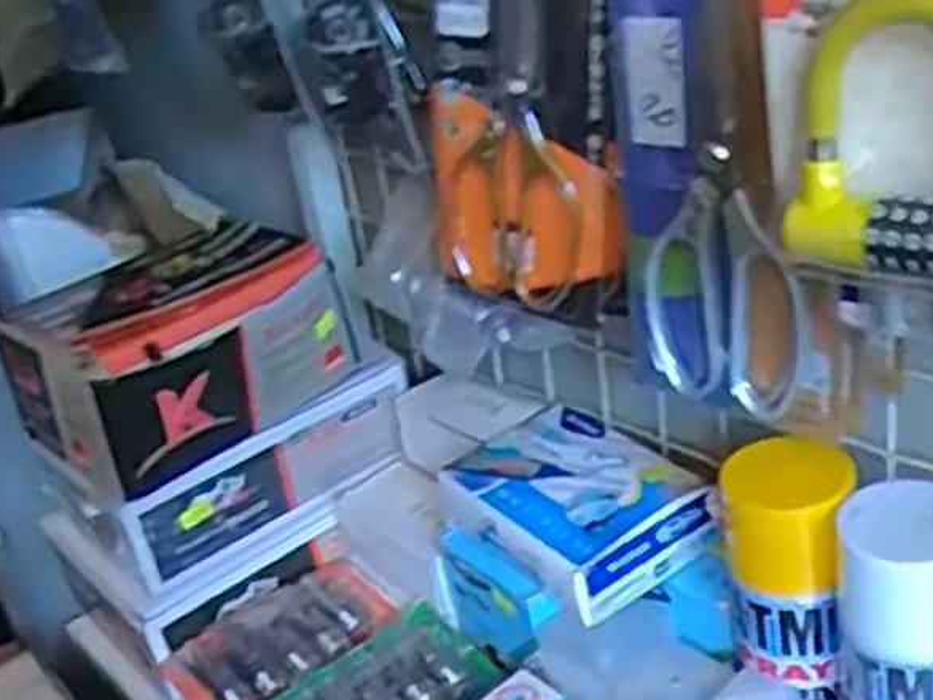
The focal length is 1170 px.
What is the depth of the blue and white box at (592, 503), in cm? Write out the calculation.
Edges: (506, 432), (669, 577)
Real size ≈ 13.0 cm
Size in the image = √((669 - 506)² + (577 - 432)²) = 218 px
Depth = focal length · real size / size in the image = 1170 · 13.0 / 218 = 69.8 cm
